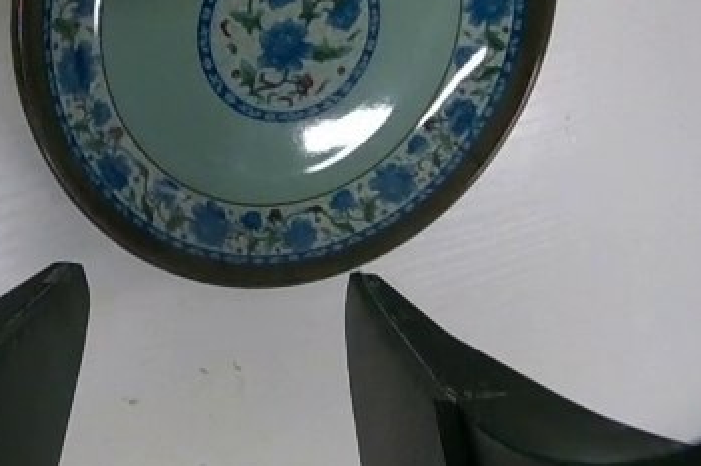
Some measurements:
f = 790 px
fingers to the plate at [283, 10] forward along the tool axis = 92 mm
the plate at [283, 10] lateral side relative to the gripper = right
